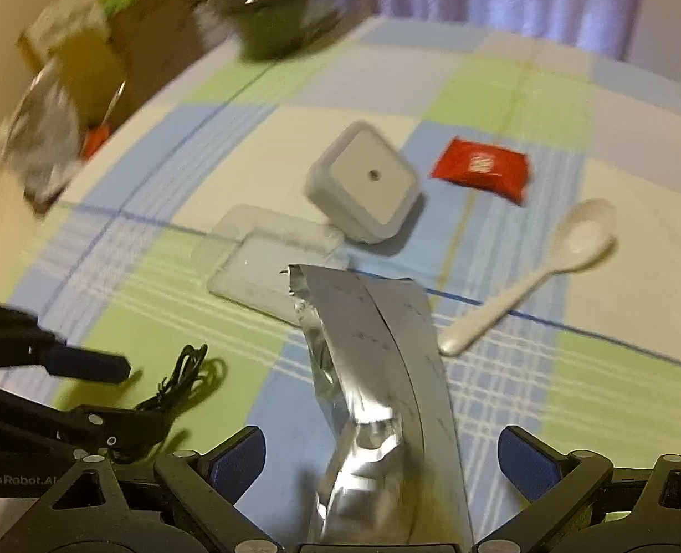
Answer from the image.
Operator: For this image, determine the depth of pixel x=239, y=405.
Robot: Its depth is about 21.4 cm.
Operator: Distance from camera to pixel x=604, y=36: does it exceed 40 cm? Yes or no?
Robot: Yes.
Operator: Need to know the nearer one: pixel x=595, y=311 or pixel x=505, y=510.
Robot: The closer one is pixel x=505, y=510.
